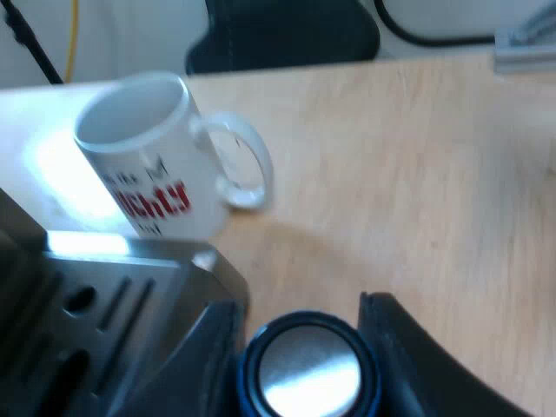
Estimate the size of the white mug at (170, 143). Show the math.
Real span ≈ 12.4 cm
Edge pixels: (126, 78), (224, 223)
Span in the image = sqrt((224 - 126)^2 + (223 - 78)^2) = 175 px
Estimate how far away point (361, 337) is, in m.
0.10
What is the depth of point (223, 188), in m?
0.38
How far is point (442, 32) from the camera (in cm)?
128.9
